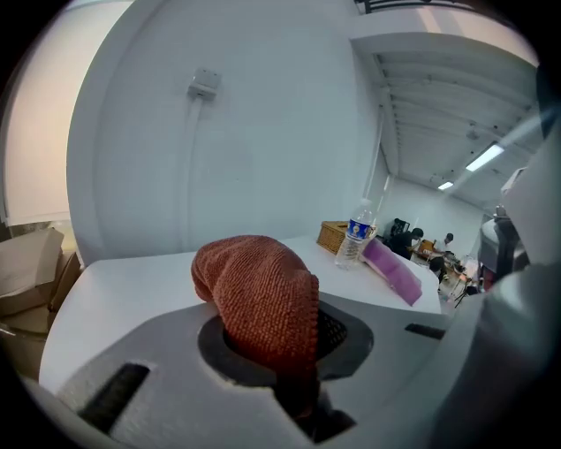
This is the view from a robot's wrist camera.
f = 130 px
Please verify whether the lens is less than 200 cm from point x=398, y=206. no
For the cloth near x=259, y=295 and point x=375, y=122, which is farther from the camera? point x=375, y=122
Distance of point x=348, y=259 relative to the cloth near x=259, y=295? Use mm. 393 mm
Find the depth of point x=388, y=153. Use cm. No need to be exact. 238 cm
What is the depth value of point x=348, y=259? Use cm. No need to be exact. 38 cm
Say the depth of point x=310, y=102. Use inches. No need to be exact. 20 in
